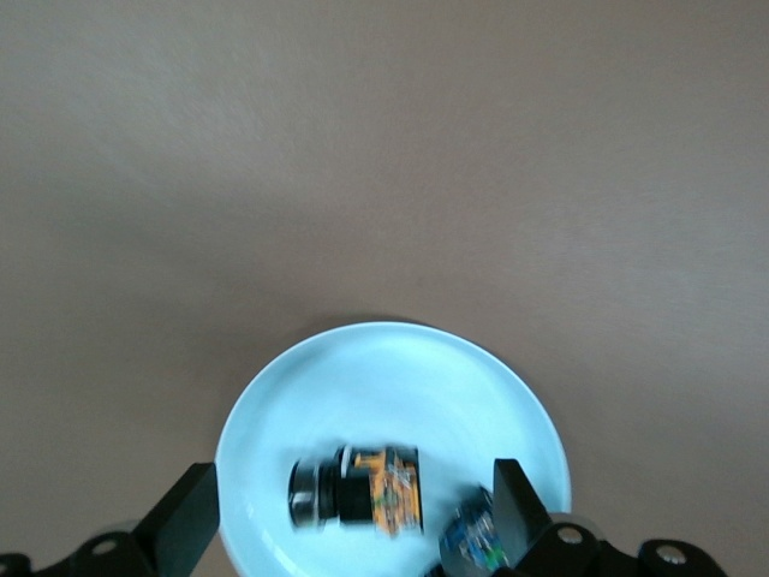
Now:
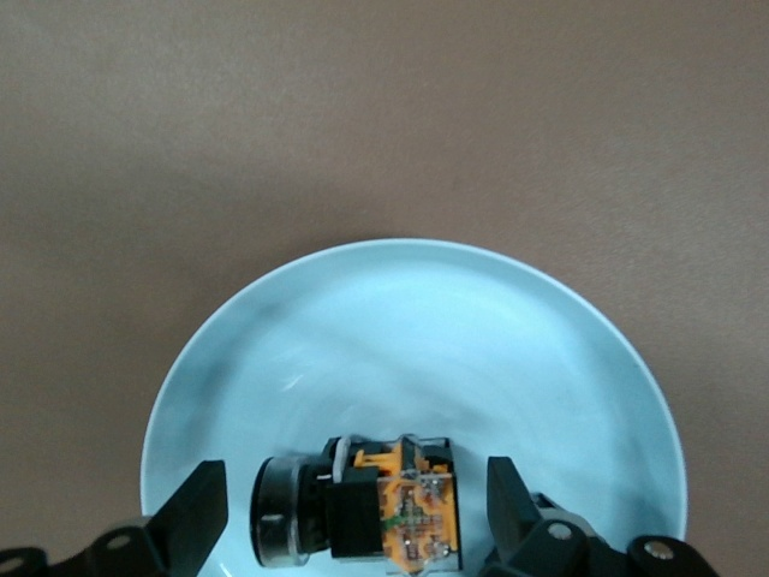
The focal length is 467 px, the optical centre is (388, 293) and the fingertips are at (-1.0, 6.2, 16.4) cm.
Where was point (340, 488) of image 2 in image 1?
[345, 481]
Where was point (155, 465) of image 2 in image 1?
[225, 457]
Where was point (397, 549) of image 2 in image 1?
[381, 518]
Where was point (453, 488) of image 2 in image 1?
[417, 480]
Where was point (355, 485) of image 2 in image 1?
[354, 477]
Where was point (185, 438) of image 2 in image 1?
[243, 445]
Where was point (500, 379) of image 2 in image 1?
[450, 408]
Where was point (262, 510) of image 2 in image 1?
[296, 492]
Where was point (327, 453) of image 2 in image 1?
[337, 457]
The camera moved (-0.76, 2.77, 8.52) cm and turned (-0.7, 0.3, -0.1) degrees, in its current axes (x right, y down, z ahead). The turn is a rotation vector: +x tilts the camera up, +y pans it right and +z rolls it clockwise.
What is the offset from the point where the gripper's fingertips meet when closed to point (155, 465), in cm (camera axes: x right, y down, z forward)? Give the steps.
In image 1: (225, 457)
Lens distortion: small
Corrected for the turn = (225, 457) rotated by (0.7, -0.3, 0.1) degrees = (223, 451)
Parallax in x = 223 − 155 = 68 px
Pixels from centre = 223 − 388 = -165 px
Depth = (focal length × move right − pixels from centre × move ahead) / parallax = (467 × (-0.76) − (-165) × 8.52) / 68 = (-354.92 − (-1405.8)) / 68 = 1050.88 / 68 = 15.5 cm
Right of the camera = (x − centre x) × depth / focal length = (155 − 388) × 15.5 / 467 = -7.7 cm
Down from the camera = (y − centre y) × depth / focal length = (465 − 293) × 15.5 / 467 = 5.7 cm
Offset = (right, down, depth) − fingertips = (-7.7, 5.7, 15.5) − (-1.0, 6.2, 16.4) = (-6.7, -0.5, -0.9) cm
Would the fingertips close on that exact spot? no
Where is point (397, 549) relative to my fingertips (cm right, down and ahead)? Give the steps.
In image 1: (381, 518)
Lens distortion: small
Corrected for the turn = (381, 518) rotated by (0.7, -0.3, 0.1) degrees = (378, 511)
Parallax in y = 511 − 549 = -38 px
Pixels from centre = 511 − 293 = 218 px
Depth = (focal length × move down − pixels from centre × move ahead) / parallax = (467 × 2.77 − 218 × 8.52) / (-38) = (1293.59 − 1857.36) / (-38) = -563.77 / (-38) = 14.8 cm
Right of the camera = (x − centre x) × depth / focal length = (397 − 388) × 14.8 / 467 = 0.3 cm
Down from the camera = (y − centre y) × depth / focal length = (549 − 293) × 14.8 / 467 = 8.1 cm
Offset = (right, down, depth) − fingertips = (0.3, 8.1, 14.8) − (-1.0, 6.2, 16.4) = (1.3, 1.9, -1.6) cm
Would the fingertips close on that exact spot? no
